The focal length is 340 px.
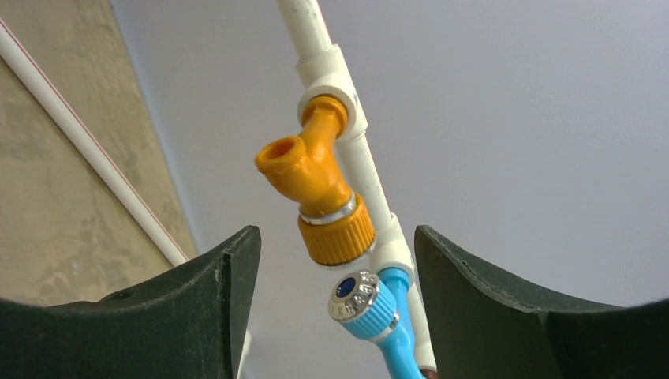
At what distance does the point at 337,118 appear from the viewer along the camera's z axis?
0.202 metres

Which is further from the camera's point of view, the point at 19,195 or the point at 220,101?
the point at 220,101

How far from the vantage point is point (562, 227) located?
56.3cm

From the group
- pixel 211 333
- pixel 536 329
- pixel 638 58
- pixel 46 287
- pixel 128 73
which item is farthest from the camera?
pixel 128 73

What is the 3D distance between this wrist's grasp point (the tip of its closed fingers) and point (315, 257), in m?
0.033

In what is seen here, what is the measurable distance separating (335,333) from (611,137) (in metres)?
0.583

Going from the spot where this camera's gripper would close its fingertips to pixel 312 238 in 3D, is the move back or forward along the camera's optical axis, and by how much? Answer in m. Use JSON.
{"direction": "forward", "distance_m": 0.020}

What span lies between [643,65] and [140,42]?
2.828 ft

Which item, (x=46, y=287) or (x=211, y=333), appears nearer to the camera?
(x=211, y=333)

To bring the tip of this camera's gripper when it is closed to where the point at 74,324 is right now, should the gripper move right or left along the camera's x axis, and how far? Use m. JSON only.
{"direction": "left", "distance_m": 0.035}

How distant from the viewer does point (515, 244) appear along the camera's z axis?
582 mm

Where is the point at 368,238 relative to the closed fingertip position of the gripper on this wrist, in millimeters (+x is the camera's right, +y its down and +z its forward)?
(15, 7, 27)

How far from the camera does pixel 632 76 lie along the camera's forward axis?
1.683ft

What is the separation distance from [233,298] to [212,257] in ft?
0.057

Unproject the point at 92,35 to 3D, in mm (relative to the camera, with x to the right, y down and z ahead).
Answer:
(-413, -266, 563)

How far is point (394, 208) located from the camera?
61.4 cm

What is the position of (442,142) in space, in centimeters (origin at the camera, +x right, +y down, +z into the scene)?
(17.3, -9.0, 58.2)

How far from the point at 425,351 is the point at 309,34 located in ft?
1.057

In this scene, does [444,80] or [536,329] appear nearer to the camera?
[536,329]

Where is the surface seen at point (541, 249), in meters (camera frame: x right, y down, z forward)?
(0.339, 0.092, 0.575)

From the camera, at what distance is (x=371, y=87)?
1.949ft

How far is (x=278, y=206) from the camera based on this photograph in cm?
65.8

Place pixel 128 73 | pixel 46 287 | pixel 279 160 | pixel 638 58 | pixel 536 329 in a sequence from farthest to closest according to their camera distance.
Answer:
1. pixel 128 73
2. pixel 638 58
3. pixel 46 287
4. pixel 279 160
5. pixel 536 329

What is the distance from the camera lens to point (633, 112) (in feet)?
1.704

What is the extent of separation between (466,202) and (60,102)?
61.6 centimetres

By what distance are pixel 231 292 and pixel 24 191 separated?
43.3cm

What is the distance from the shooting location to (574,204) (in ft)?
1.819
